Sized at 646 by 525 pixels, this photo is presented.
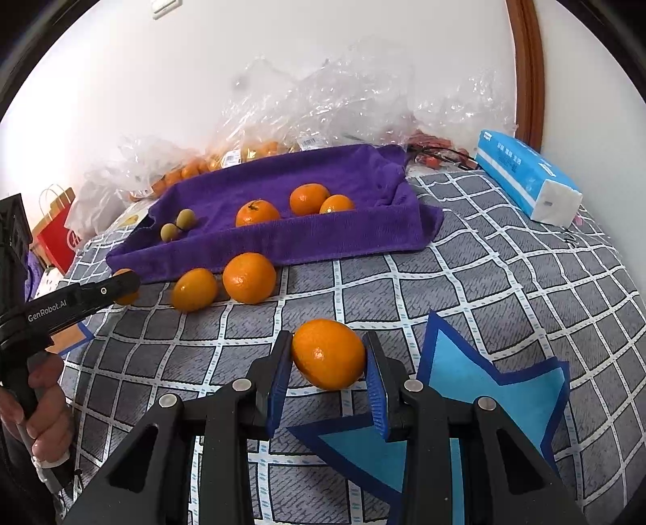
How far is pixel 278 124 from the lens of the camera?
15.74 inches

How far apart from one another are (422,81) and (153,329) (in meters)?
0.594

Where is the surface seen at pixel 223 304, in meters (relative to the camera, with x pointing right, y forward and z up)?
(-0.083, 0.184, -0.023)

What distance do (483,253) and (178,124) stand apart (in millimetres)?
657

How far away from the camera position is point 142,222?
26.6cm

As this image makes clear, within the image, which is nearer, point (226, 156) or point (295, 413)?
point (295, 413)

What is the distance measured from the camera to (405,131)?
33.0 cm

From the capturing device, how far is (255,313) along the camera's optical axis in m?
0.171

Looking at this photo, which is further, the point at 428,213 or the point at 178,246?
the point at 428,213

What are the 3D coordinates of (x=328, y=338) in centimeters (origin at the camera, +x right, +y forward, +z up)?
(0.0, 10.2, -2.6)

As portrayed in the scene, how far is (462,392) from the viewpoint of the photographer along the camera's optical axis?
0.108 meters

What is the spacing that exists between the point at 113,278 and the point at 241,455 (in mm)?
178

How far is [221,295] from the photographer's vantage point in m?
0.191

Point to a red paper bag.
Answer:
(57, 234)

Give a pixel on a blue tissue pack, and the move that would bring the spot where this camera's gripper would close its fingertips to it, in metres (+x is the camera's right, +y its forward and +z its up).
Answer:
[525,174], offset (0.219, 0.065, 0.149)

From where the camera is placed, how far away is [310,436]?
0.335 ft

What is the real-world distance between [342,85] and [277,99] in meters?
0.150

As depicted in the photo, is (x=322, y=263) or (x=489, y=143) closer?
(x=322, y=263)

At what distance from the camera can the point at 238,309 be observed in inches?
6.92
